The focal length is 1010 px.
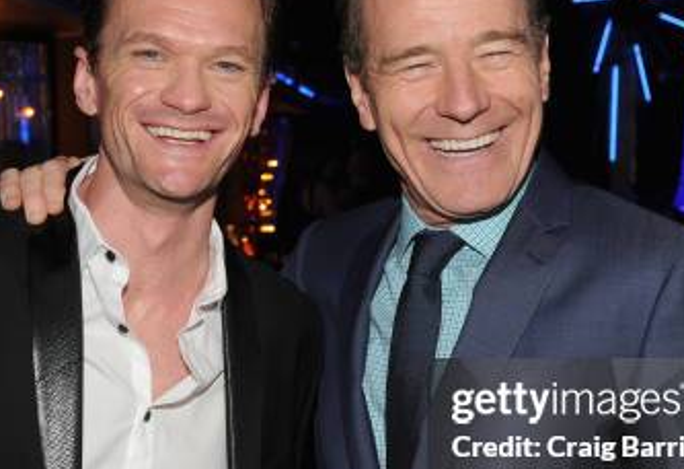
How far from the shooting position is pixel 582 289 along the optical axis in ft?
5.70

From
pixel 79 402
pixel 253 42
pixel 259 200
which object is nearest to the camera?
pixel 79 402

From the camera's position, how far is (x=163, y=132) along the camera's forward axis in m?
1.95

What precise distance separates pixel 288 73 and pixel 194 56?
839 inches

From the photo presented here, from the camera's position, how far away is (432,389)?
5.90ft

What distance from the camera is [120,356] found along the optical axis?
186 cm

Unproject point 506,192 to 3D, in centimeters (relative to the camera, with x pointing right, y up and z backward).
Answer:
(31, 8, -189)

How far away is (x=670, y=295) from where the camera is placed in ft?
5.38

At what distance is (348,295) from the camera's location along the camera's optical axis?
7.04ft

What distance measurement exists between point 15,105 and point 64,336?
16.8 metres

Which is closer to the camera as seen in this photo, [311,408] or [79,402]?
[79,402]

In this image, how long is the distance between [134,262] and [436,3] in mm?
778

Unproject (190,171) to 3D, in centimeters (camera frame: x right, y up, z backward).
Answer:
(-30, 12, -195)

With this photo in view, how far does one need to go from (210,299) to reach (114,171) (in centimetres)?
33

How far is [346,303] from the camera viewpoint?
2132 millimetres

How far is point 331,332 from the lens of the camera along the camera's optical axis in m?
2.17

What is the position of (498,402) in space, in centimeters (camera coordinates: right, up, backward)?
(27, -29, -174)

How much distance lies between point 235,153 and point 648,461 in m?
0.99

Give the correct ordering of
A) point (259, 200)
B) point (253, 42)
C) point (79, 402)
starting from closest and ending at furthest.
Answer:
point (79, 402), point (253, 42), point (259, 200)

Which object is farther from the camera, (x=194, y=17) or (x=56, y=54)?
(x=56, y=54)

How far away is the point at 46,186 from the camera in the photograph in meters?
1.98

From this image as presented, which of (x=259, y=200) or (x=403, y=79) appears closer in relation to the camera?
(x=403, y=79)

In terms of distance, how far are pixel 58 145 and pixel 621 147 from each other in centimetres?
1049
